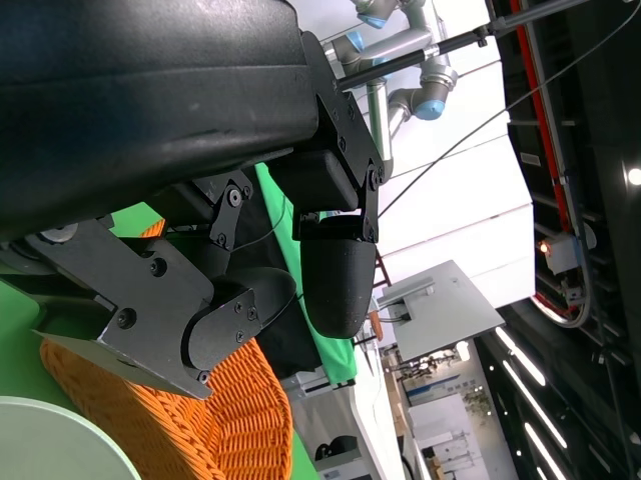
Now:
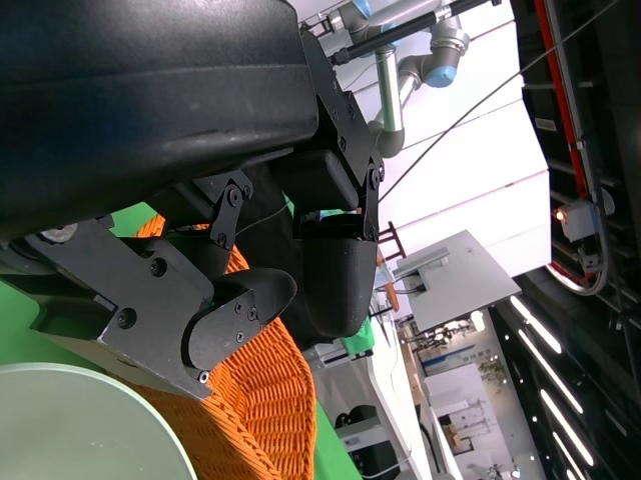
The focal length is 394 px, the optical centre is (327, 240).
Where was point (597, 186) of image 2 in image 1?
[579, 220]
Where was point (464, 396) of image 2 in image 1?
[448, 427]
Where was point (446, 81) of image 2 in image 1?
[434, 114]
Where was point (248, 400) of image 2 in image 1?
[223, 432]
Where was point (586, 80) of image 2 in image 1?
[568, 119]
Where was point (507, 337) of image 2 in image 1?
[492, 368]
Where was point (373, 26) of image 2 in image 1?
[365, 59]
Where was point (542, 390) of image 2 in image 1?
[526, 423]
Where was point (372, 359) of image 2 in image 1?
[354, 389]
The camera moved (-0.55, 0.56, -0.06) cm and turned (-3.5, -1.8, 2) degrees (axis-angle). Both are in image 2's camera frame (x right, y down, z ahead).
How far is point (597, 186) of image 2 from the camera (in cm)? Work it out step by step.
Match in image 1: (579, 220)
Lens distortion: small
Corrected for the turn = (579, 220) rotated by (3.5, 1.8, -2) degrees = (597, 186)
Disparity in x = 597 - 597 = 0 px, too small to triangulate
Depth ≈ 357.9 cm
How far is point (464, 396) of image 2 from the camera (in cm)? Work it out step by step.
Match in image 1: (448, 427)
Lens distortion: small
Corrected for the turn = (448, 427) rotated by (3.5, 1.8, -2) degrees = (464, 396)
Disparity in x = 464 - 464 = 0 px, too small to triangulate
Depth ≈ 470.8 cm
